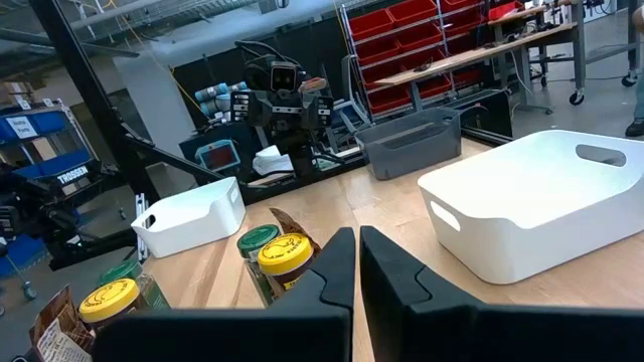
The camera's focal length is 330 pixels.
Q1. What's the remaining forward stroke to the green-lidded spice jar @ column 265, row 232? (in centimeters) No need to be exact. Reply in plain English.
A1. To be level with the green-lidded spice jar @ column 265, row 232, the gripper must still advance 19 centimeters.

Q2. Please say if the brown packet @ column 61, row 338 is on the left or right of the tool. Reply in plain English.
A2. To center on the brown packet @ column 61, row 338, the arm must translate left.

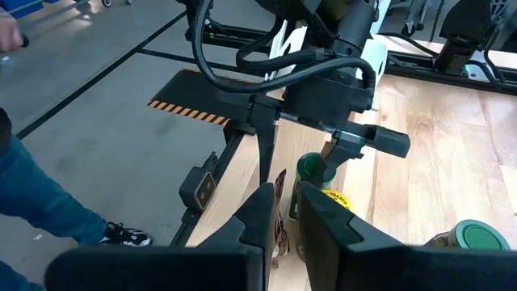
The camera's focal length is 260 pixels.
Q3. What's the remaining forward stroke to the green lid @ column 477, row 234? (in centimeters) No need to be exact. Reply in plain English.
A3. To be level with the green lid @ column 477, row 234, the gripper must still advance 10 centimeters.

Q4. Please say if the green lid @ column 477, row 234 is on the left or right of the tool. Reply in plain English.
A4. To center on the green lid @ column 477, row 234, the arm must translate right.

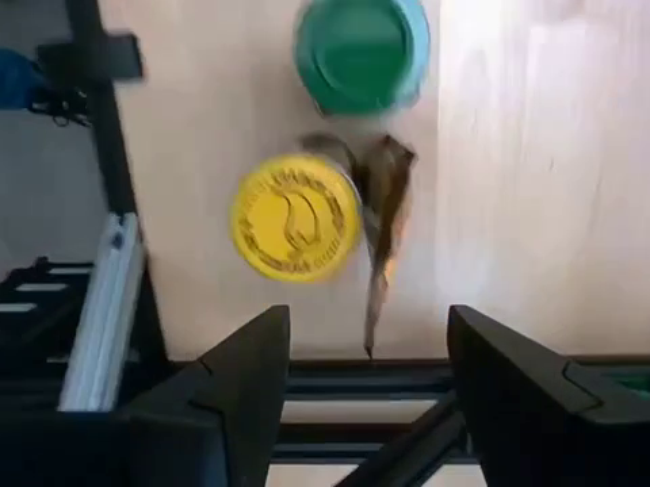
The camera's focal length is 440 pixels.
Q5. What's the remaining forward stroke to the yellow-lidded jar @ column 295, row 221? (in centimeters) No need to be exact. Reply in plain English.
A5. To be level with the yellow-lidded jar @ column 295, row 221, the gripper must still advance 6 centimeters.

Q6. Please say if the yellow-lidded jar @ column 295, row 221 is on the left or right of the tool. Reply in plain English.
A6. To center on the yellow-lidded jar @ column 295, row 221, the arm must translate left.

